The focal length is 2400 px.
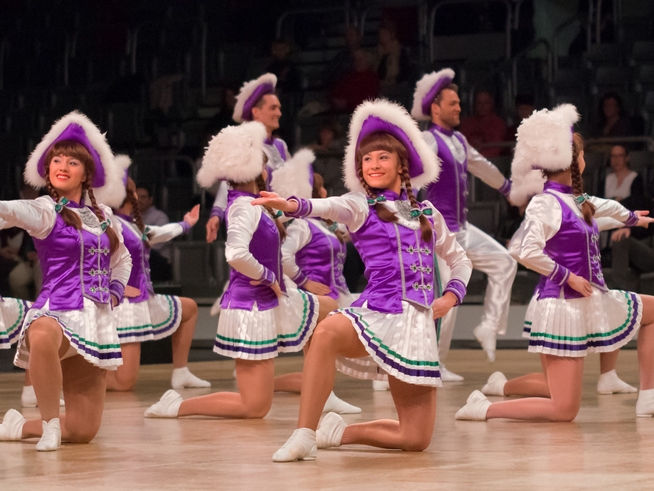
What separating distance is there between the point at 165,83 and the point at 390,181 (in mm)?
17494

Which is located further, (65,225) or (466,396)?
(466,396)

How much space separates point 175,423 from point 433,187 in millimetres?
3388

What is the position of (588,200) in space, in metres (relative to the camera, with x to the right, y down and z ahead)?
(1.12, -0.19, 10.24)

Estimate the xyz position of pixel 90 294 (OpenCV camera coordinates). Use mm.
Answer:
(-880, 184, 8963)

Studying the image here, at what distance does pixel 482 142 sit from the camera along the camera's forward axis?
70.6 ft

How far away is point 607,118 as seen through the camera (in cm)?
2099

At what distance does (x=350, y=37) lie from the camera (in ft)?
82.1

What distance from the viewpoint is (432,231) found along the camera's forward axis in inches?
333

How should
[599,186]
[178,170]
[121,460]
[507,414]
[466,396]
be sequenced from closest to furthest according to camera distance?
[121,460], [507,414], [466,396], [599,186], [178,170]

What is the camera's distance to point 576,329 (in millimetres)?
9866

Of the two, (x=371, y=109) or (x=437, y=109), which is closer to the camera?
(x=371, y=109)

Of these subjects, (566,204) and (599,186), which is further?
(599,186)

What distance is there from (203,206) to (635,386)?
10.0m

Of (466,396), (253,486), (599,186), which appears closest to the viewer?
(253,486)

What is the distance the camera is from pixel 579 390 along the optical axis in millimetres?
9936

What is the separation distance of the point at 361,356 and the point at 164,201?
14328mm

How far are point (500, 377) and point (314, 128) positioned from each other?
11.7 m

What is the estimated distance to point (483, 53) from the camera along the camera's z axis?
25.1 metres

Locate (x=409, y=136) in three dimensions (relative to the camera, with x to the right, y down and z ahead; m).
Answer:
(0.29, -0.39, 8.56)

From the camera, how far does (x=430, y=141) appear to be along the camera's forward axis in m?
13.6

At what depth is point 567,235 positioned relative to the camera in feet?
32.9

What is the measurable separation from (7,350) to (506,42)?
6.53m
